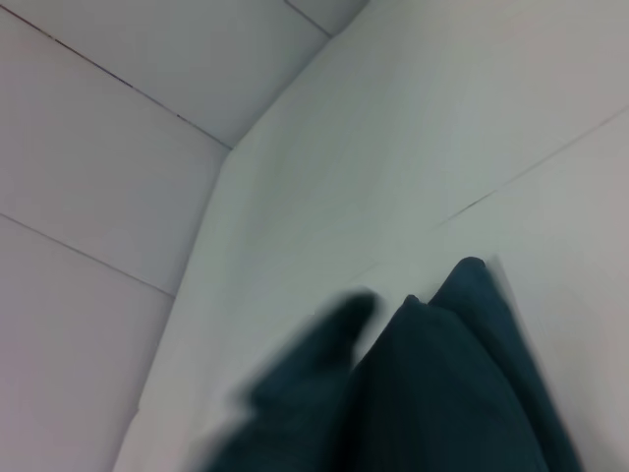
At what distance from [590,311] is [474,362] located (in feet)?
0.230

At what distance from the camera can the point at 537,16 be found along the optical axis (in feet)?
1.694

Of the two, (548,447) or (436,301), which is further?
(436,301)

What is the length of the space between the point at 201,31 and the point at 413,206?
0.729m

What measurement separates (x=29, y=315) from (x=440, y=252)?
73.6 cm

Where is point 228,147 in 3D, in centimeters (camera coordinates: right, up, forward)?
(-20.4, 20.1, 131.9)

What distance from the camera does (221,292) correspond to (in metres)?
0.886

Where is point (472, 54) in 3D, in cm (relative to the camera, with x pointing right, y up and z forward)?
(14.8, 17.9, 58.4)

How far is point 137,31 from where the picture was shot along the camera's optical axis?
3.602ft

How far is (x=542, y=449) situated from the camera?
11.75 inches

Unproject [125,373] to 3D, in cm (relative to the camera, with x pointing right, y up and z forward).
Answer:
(-32.2, -22.3, 98.9)

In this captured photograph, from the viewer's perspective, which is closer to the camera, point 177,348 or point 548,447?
point 548,447

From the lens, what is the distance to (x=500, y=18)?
571 mm

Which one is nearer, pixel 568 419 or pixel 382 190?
pixel 568 419

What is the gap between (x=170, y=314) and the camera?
3.506ft

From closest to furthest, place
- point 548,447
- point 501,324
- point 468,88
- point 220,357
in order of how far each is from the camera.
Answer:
point 548,447 < point 501,324 < point 468,88 < point 220,357

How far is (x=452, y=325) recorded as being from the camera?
1.236 ft

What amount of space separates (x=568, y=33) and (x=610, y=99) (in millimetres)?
103

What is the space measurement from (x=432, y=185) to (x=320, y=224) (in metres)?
0.198

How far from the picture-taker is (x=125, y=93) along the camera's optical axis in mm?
1184

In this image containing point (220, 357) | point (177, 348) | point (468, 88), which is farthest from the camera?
point (177, 348)

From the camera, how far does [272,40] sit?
1109 mm

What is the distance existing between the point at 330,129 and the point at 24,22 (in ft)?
2.105
